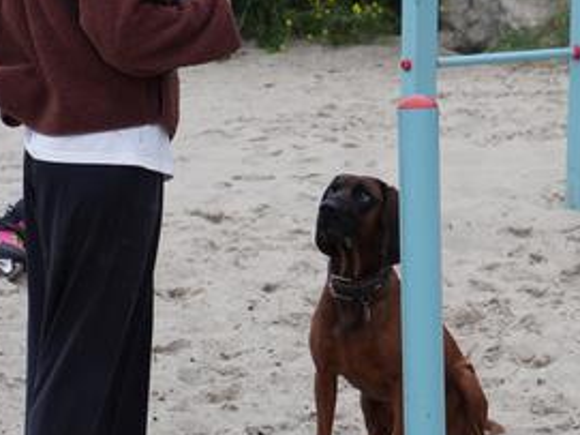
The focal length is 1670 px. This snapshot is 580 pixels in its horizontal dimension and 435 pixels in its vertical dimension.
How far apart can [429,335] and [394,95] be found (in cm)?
637

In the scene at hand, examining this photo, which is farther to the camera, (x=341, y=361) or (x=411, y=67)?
(x=411, y=67)

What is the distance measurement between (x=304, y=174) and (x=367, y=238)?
3.71m

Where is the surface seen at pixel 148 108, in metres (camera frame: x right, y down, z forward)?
(-0.28, -0.22, 3.36)

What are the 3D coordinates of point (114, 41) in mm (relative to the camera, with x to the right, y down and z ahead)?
(-330, -331, 3178)

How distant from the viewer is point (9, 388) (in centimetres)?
501

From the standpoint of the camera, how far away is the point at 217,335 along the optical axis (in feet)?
17.9

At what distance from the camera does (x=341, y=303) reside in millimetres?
3880

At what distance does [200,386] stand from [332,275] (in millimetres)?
1197

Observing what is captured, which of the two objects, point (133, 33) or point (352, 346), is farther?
point (352, 346)

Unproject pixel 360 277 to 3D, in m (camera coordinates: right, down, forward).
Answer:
(0.16, 0.14, 3.84)

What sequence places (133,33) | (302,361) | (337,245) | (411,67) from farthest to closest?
(411,67), (302,361), (337,245), (133,33)

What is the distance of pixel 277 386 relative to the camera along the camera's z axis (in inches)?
195

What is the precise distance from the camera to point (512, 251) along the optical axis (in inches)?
247

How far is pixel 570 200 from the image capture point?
6.82m

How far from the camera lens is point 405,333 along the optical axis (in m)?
3.38

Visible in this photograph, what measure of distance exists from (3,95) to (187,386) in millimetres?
1772

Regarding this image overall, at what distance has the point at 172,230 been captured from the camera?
6665mm

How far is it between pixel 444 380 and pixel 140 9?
3.70ft

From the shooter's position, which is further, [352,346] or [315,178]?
[315,178]

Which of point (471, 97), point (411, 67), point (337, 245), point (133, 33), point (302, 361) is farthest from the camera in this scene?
point (471, 97)

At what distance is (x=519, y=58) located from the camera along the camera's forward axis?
6.43 m

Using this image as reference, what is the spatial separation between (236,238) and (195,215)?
40 cm
